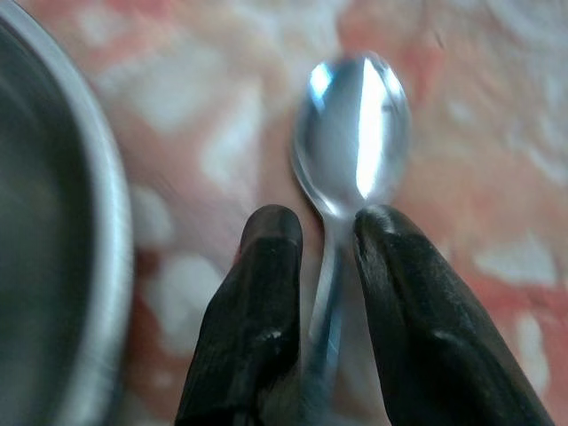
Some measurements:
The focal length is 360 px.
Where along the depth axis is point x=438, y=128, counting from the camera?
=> 13.7 centimeters.
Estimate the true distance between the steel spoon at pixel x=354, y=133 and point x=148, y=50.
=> 8.1 centimeters.
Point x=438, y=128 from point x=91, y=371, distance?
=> 13.5 centimeters.
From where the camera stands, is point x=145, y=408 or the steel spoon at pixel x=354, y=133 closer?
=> Point x=145, y=408.
